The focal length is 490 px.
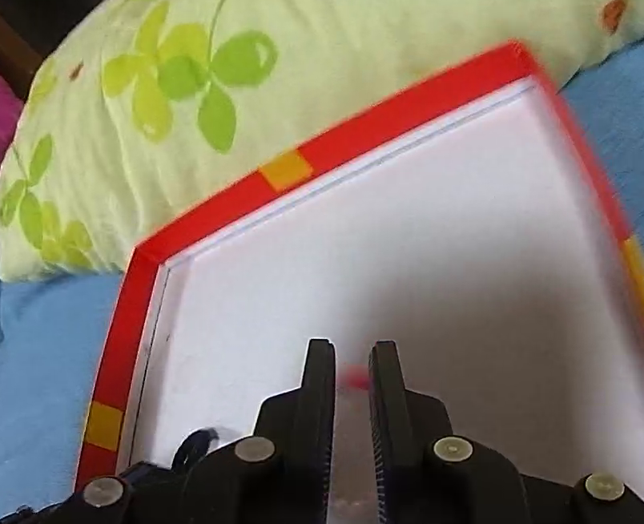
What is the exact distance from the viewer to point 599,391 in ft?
0.424

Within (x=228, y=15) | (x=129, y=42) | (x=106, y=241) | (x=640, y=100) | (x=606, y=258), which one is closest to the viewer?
(x=606, y=258)

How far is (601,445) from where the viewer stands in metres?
0.121

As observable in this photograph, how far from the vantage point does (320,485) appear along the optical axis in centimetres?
7.4

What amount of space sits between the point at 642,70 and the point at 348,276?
0.170 m

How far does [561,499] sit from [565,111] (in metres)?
0.141

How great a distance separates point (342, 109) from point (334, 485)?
0.178m

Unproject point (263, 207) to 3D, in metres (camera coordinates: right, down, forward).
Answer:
(-0.034, -0.031, 0.280)

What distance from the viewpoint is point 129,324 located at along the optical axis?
11.46 inches

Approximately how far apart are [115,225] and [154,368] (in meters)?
0.115

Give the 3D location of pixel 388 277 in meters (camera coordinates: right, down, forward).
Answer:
(0.028, 0.007, 0.204)

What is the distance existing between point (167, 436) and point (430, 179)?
185 millimetres

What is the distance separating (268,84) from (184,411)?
0.179 meters

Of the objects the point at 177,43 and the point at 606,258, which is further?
the point at 177,43

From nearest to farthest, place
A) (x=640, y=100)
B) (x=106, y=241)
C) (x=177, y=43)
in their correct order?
1. (x=640, y=100)
2. (x=177, y=43)
3. (x=106, y=241)

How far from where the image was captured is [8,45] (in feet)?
2.268

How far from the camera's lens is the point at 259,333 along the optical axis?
0.235 m

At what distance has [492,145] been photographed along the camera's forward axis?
0.668ft

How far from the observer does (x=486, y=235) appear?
18.4 centimetres

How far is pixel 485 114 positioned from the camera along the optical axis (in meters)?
0.214

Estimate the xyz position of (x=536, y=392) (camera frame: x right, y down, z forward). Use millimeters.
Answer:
(67, 42, 142)

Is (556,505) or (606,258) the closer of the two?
(556,505)
